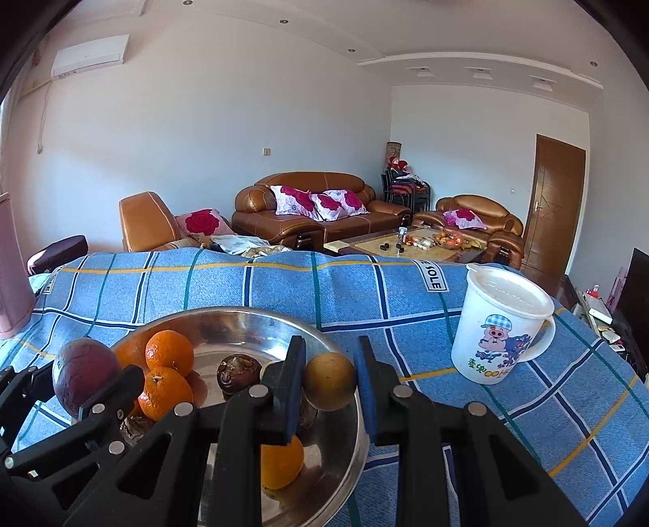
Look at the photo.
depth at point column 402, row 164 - 3.67 meters
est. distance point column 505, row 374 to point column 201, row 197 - 2.62 meters
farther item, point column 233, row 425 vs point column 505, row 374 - point column 505, row 374
